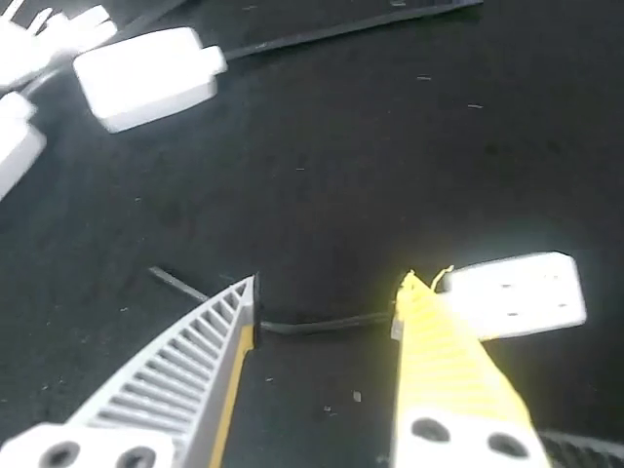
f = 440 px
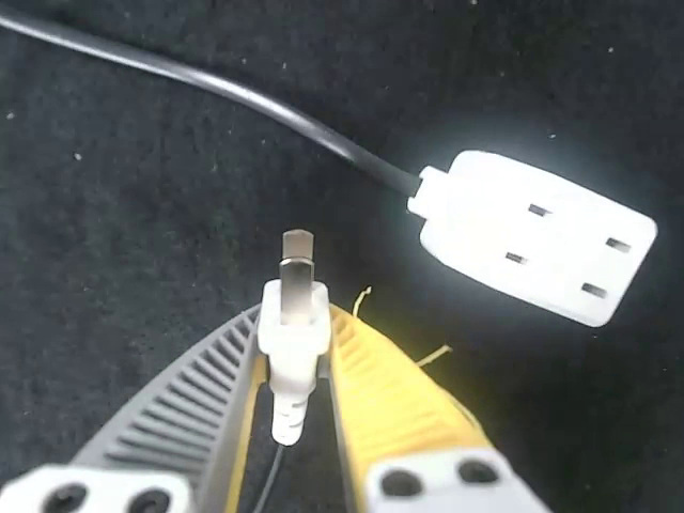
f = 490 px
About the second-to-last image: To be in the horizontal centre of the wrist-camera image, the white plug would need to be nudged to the right.
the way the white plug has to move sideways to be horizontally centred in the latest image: left.
